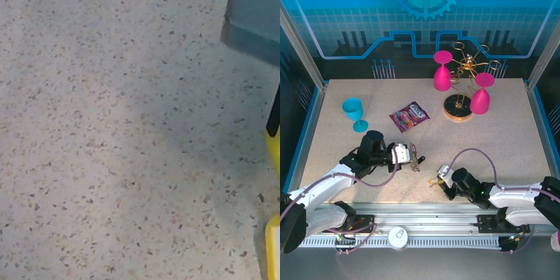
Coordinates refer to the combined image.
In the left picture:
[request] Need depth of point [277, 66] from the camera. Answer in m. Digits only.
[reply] 0.159
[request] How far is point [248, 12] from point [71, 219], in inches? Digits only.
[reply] 6.6
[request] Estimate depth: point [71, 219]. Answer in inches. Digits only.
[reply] 11.0
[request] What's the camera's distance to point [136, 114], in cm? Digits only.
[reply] 31.9
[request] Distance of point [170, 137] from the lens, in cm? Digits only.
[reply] 30.2
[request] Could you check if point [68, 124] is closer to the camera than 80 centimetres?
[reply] Yep
